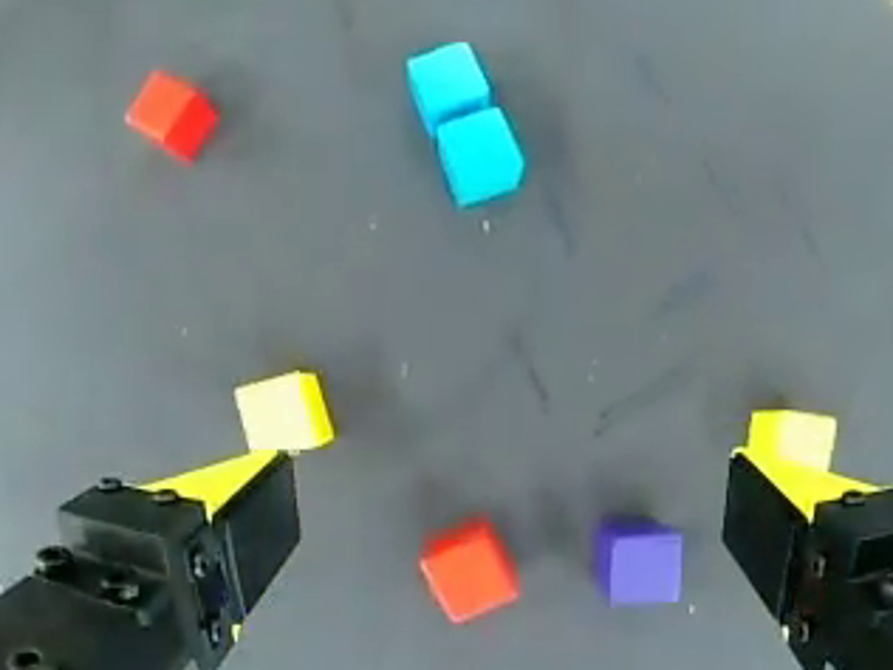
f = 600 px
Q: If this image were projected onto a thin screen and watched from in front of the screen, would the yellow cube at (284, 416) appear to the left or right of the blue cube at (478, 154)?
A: left
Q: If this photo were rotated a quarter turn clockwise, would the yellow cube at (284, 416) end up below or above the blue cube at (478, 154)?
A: above
